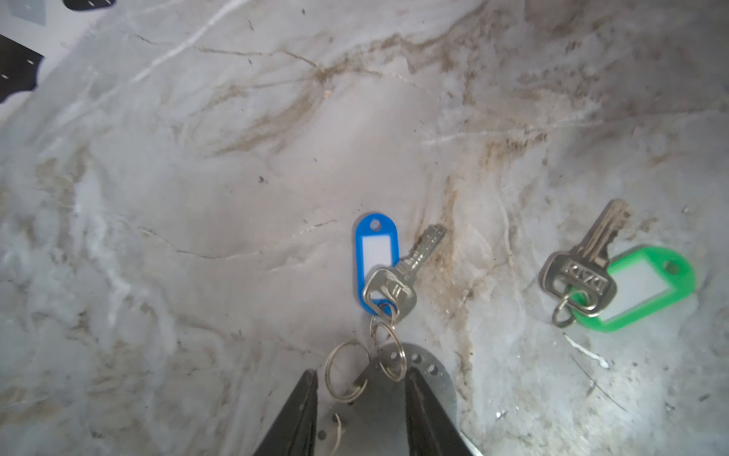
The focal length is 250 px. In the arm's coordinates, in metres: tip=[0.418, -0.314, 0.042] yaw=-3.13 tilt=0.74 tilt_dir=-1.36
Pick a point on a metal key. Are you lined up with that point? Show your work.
Metal key: at (393, 281)
Spot straight below the gripper: (368, 370)
Offset right in the image ≈ 0.013 m
Offset up in the image ≈ 0.040 m
Image right, in the arm's axes = (cos(yaw), sin(yaw)) = (cos(-3.13), sin(-3.13)) = (-1.000, -0.012)
Image up, in the arm's axes = (-sin(yaw), cos(yaw)) = (0.012, -1.000)
Move = offset right · image right + offset up · image up = 0.013 · (-1.000, -0.012) + 0.040 · (0.012, -1.000) = (-0.013, -0.040) m
Goal = tip + move = (0.418, -0.314) + (-0.013, -0.040) = (0.405, -0.354) m
Length of the move = √((-0.013)² + (-0.040)²) = 0.042 m
Lined up (within 0.02 m)? 0.042 ≥ 0.02, so no
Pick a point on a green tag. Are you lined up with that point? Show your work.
Green tag: at (654, 276)
Spot straight below the gripper: (368, 370)
Offset right in the image ≈ 0.124 m
Offset up in the image ≈ 0.039 m
Image right, in the arm's axes = (cos(yaw), sin(yaw)) = (cos(-3.13), sin(-3.13)) = (-1.000, -0.012)
Image up, in the arm's axes = (-sin(yaw), cos(yaw)) = (0.012, -1.000)
Move = offset right · image right + offset up · image up = 0.124 · (-1.000, -0.012) + 0.039 · (0.012, -1.000) = (-0.124, -0.040) m
Goal = tip + move = (0.418, -0.314) + (-0.124, -0.040) = (0.294, -0.354) m
Length of the move = √((-0.124)² + (-0.040)²) = 0.130 m
Lined up (within 0.02 m)? 0.130 ≥ 0.02, so no
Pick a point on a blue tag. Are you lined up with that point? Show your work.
Blue tag: at (376, 235)
Spot straight below the gripper: (368, 370)
Offset right in the image ≈ 0.006 m
Offset up in the image ≈ 0.063 m
Image right, in the arm's axes = (cos(yaw), sin(yaw)) = (cos(-3.13), sin(-3.13)) = (-1.000, -0.012)
Image up, in the arm's axes = (-sin(yaw), cos(yaw)) = (0.012, -1.000)
Move = offset right · image right + offset up · image up = 0.006 · (-1.000, -0.012) + 0.063 · (0.012, -1.000) = (-0.005, -0.063) m
Goal = tip + move = (0.418, -0.314) + (-0.005, -0.063) = (0.413, -0.377) m
Length of the move = √((-0.005)² + (-0.063)²) = 0.063 m
Lined up (within 0.02 m)? 0.063 ≥ 0.02, so no
